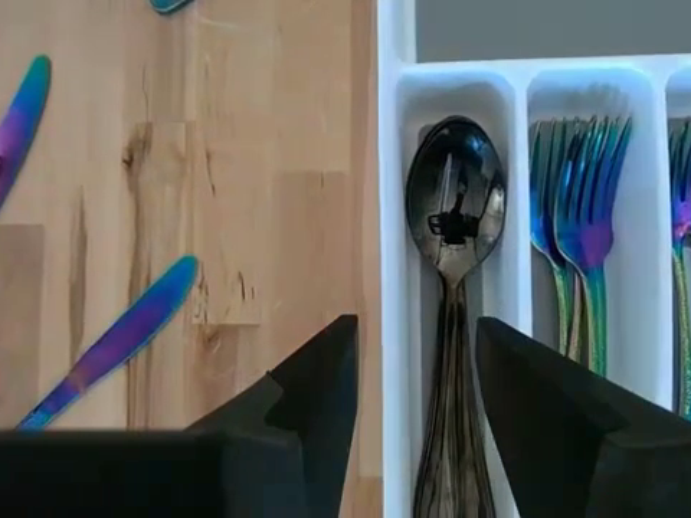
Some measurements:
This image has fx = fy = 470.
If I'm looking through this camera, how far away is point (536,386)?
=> Approx. 0.074m
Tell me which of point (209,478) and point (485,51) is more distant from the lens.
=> Point (485,51)
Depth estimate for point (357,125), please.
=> Approx. 0.256m
